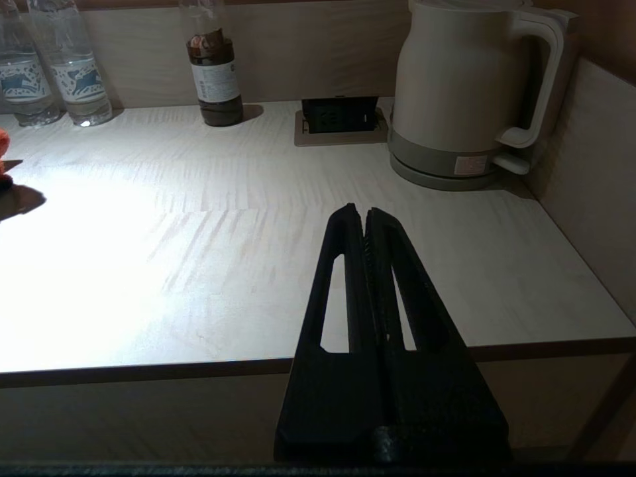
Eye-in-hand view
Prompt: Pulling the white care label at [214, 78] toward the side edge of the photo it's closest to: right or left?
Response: Left

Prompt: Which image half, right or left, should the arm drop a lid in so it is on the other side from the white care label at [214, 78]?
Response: Right

